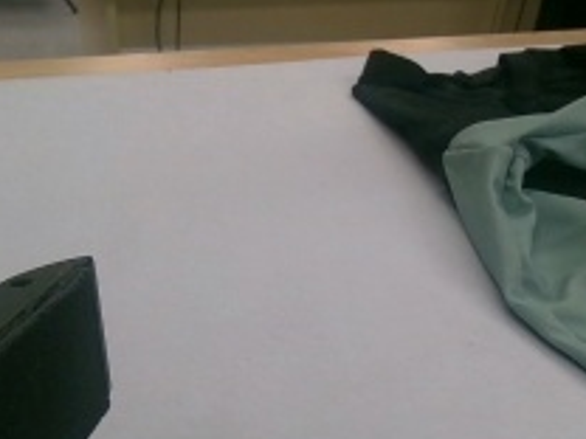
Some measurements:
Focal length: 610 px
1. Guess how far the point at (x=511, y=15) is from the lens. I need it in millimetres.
Approx. 1944 mm.
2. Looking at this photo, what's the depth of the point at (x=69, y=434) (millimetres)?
Approx. 82 mm.
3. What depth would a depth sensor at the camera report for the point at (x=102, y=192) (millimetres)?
Approx. 297 mm.
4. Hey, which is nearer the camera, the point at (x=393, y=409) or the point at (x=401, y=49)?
The point at (x=393, y=409).
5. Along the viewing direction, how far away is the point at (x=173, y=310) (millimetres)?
Approx. 228 mm.
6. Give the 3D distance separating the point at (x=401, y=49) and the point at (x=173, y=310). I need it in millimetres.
Approx. 456 mm.
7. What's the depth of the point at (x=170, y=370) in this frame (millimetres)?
Approx. 203 mm.
